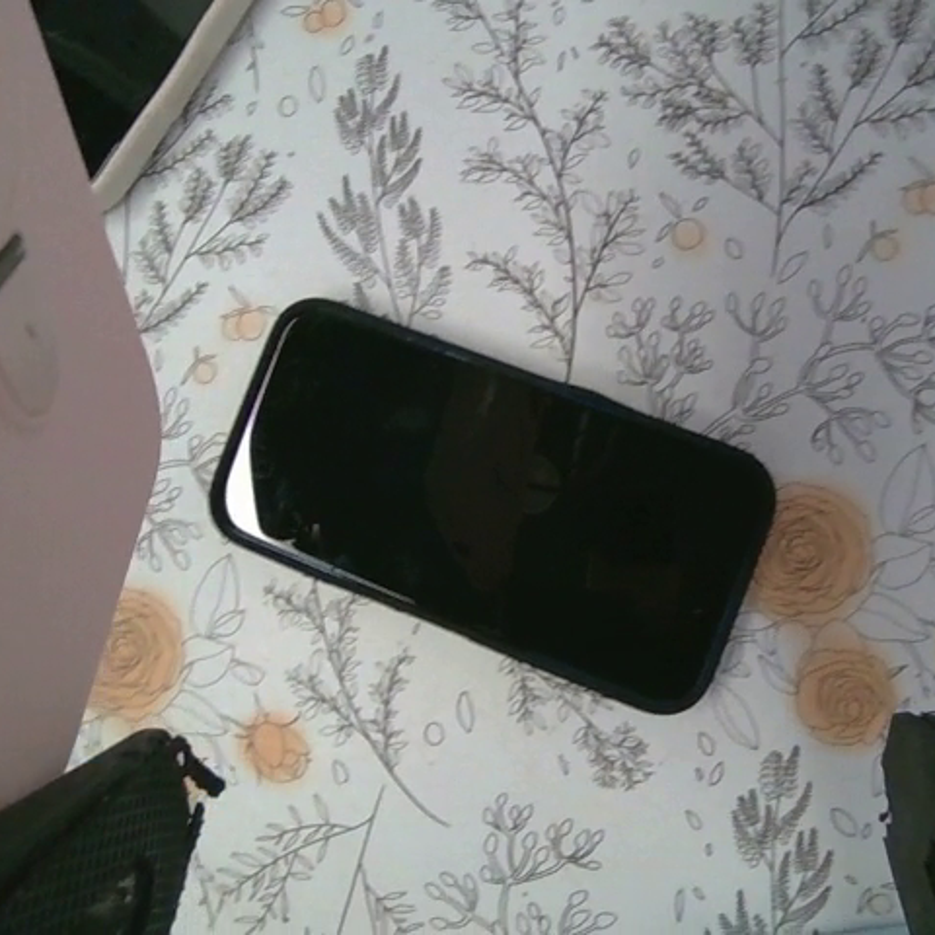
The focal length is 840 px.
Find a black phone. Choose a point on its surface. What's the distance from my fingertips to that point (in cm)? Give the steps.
Where the fingertips would meet: at (544, 772), depth: about 9.5 cm
Black phone: at (497, 503), depth: about 23.4 cm
Forward = object depth - fingertip depth = 23.4 - 9.5 = 13.9 cm
Right of the fingertips: about -1.0 cm
Down from the fingertips: about -2.6 cm
Total distance = sqrt(forward^2 + right^2 + down^2) = sqrt(13.9^2 + (-1.0)^2 + (-2.6)^2) = 14.2 cm
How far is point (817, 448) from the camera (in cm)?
23.4
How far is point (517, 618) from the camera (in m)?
0.23
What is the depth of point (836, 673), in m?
0.23
